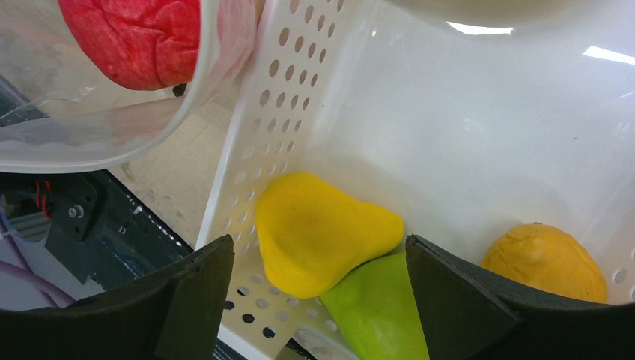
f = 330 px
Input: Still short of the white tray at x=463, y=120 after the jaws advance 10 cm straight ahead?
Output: No.
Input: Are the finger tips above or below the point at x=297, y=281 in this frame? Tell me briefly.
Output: The finger tips appear above the point at x=297, y=281 in the frame.
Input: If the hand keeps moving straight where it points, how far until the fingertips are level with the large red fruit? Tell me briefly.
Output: Roughly 2 cm.
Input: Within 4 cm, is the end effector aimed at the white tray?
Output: No.
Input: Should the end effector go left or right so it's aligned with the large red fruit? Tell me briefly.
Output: The answer is left.
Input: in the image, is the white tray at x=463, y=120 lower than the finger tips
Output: No.
